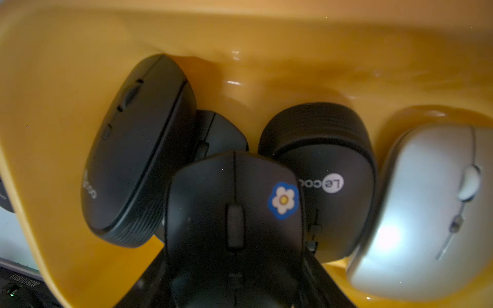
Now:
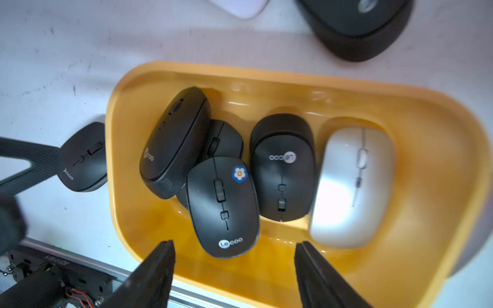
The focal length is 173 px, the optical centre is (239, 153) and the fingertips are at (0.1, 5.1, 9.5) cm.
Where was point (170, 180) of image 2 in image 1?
[137, 222]
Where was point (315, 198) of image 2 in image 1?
[370, 243]
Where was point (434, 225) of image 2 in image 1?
out of view
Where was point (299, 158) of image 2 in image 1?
[350, 184]
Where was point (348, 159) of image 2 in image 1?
[441, 184]
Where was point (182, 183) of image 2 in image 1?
[158, 221]
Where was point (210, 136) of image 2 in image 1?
[195, 140]
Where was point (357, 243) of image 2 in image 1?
[420, 297]
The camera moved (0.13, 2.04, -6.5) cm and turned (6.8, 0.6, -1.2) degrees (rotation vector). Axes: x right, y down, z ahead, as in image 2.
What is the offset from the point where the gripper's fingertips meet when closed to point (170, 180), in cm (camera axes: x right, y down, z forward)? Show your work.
Same point in image 1: (137, 222)
Lens distortion: small
Corrected for the turn = (137, 222) rotated by (-6.8, -0.6, 1.2) degrees = (127, 245)
Disparity in y = 245 - 180 = 65 px
Pixels from centre = 245 - 153 = 92 px
Depth = (focal length * move down - pixels from centre * move ahead) / disparity = (173 * 2.04 - 92 * (-6.5)) / 65 = (352.92 - (-598)) / 65 = 950.92 / 65 = 14.6 cm
Right of the camera: about -5.8 cm
Down from the camera: about 2.1 cm
Offset = (right, down, depth) - fingertips = (-5.8, 2.1, 14.6) - (0.1, 5.1, 9.5) = (-5.9, -3.0, 5.1) cm
Between the fingers? no
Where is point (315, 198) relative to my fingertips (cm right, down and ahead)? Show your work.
Same point in image 1: (370, 243)
Lens distortion: small
Corrected for the turn = (370, 243) rotated by (-6.8, -0.6, 1.2) degrees = (374, 273)
Disparity in y = 273 - 198 = 75 px
Pixels from centre = 273 - 153 = 120 px
Depth = (focal length * move down - pixels from centre * move ahead) / disparity = (173 * 2.04 - 120 * (-6.5)) / 75 = (352.92 - (-780)) / 75 = 1132.92 / 75 = 15.1 cm
Right of the camera: about 6.7 cm
Down from the camera: about 3.6 cm
Offset = (right, down, depth) - fingertips = (6.7, 3.6, 15.1) - (0.1, 5.1, 9.5) = (6.6, -1.5, 5.6) cm
Between the fingers? no
